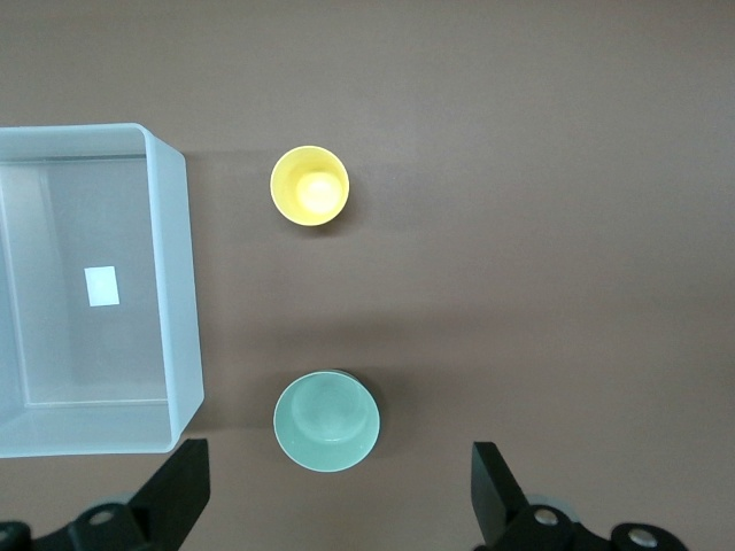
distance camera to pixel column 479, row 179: 0.51 meters
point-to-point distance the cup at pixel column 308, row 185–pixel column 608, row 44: 0.37 meters
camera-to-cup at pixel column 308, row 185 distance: 0.50 meters
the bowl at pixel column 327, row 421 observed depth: 0.55 meters
